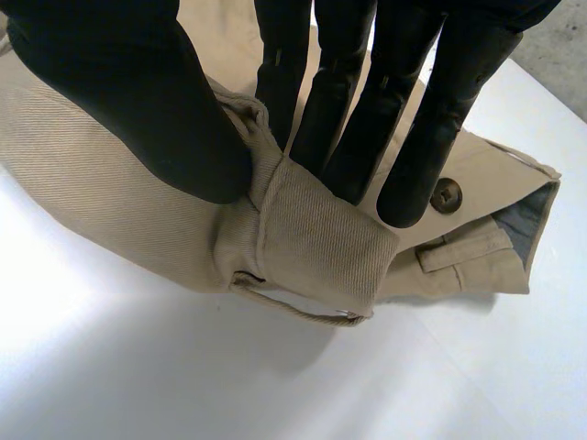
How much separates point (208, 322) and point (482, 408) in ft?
0.574

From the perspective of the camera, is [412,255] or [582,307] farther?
[582,307]

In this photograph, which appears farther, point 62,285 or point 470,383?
point 470,383

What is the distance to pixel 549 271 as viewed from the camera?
1.028ft

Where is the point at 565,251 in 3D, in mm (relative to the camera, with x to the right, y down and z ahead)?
(262, 33, 341)

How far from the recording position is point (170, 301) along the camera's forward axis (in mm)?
185

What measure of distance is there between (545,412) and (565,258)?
16.1 centimetres

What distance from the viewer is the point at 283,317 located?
0.201 m

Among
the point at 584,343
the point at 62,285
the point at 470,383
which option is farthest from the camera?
the point at 584,343

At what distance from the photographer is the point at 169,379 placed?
16.7cm

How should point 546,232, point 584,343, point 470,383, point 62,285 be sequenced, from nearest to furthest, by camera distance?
1. point 62,285
2. point 470,383
3. point 584,343
4. point 546,232

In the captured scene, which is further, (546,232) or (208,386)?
(546,232)

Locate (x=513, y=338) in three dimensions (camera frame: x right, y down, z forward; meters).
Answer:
(0.160, 0.087, 0.256)

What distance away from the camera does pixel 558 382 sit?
0.827 ft

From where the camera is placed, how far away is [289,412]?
0.584 feet

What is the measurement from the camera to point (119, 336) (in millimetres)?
169

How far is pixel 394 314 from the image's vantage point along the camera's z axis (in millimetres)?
229

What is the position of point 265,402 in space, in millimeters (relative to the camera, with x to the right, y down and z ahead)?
(-12, 91, 176)

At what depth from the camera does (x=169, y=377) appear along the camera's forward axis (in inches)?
6.62

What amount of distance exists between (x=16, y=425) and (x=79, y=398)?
2.2cm

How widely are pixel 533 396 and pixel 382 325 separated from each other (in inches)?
4.69

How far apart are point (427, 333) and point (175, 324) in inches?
6.13

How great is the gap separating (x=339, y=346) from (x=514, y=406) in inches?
4.97
